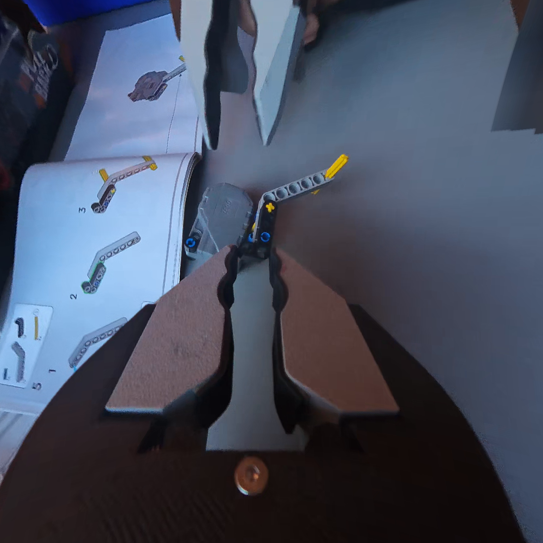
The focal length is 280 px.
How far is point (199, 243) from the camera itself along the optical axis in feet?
0.542

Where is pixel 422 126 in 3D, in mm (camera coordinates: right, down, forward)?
(103, -99, 204)

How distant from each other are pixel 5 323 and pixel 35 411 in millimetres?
71

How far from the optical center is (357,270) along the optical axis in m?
0.174

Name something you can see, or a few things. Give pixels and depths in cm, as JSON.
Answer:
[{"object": "grey table", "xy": [411, 268], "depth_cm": 17.0}, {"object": "bent grey beam", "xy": [293, 190], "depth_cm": 16.4}, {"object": "blue pins", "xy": [190, 242], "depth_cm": 16.7}, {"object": "grey motor block", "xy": [222, 211], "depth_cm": 16.7}]

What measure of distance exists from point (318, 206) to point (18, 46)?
279 mm

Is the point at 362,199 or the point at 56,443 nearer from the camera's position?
the point at 56,443

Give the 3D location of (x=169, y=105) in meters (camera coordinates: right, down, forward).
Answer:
(-0.090, -0.145, 0.247)

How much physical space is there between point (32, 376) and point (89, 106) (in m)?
0.244

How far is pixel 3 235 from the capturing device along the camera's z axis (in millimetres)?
206

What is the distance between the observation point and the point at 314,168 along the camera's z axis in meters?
0.205

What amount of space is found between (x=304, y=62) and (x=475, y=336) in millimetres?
242

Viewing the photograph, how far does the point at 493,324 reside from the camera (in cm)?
15.4

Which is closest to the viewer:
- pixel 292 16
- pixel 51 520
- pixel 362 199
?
pixel 51 520

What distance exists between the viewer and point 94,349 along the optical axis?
17.7 centimetres

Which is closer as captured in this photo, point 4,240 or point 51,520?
point 51,520

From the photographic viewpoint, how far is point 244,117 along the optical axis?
23.2 cm

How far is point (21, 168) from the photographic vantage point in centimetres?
22.3
